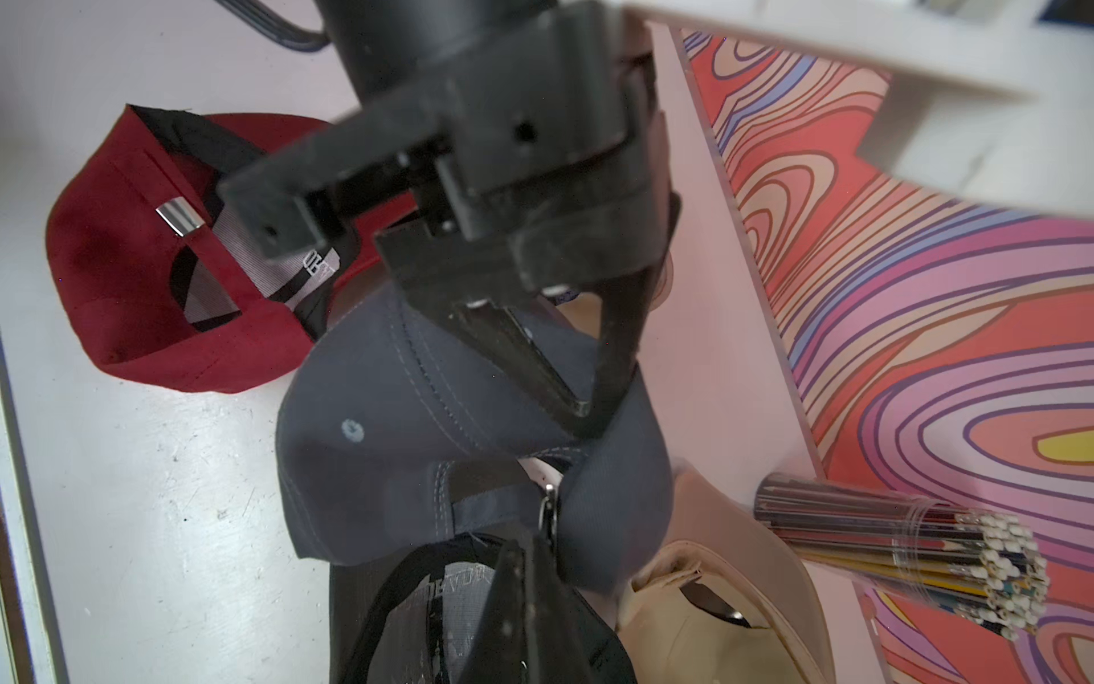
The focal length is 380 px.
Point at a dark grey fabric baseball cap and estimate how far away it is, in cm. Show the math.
Pixel: (400, 411)
Edges: (279, 415), (666, 455)
Size in the image = √((666 - 279)² + (455 - 415)²) = 389 px
True size ≈ 14.0 cm
Distance from the camera = focal length × true size / size in the image = 380 × 14.0 / 389 = 13.7 cm
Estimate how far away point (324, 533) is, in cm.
16.3
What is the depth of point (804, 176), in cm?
45.5
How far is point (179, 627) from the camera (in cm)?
27.7
